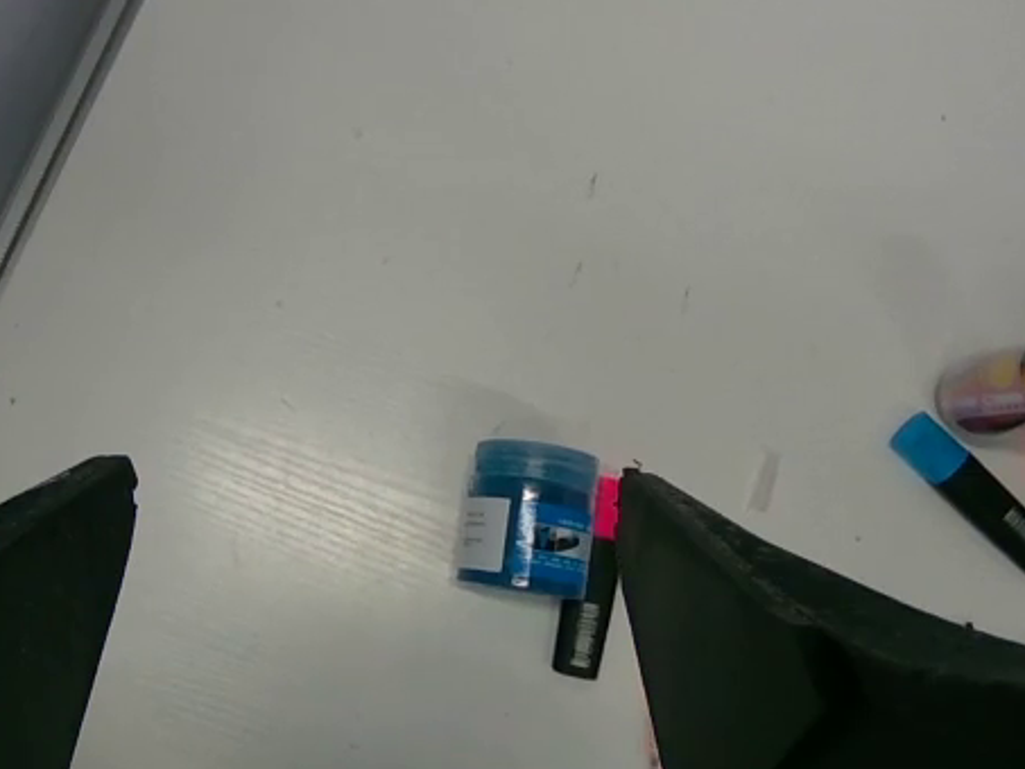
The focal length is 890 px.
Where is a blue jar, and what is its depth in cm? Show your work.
Position in the image: (528, 500)
Opposite edges: (518, 589), (539, 443)
Size in the image = sqrt((539 - 518)^2 + (589 - 443)^2) = 148 px
True size: about 7.0 cm
Depth = focal length * true size / size in the image = 890 * 7.0 / 148 = 42.1 cm
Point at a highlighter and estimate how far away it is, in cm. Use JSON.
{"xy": [935, 455], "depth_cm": 48.2}
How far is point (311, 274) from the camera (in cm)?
51.1
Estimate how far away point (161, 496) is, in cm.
48.0
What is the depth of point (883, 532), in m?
0.486
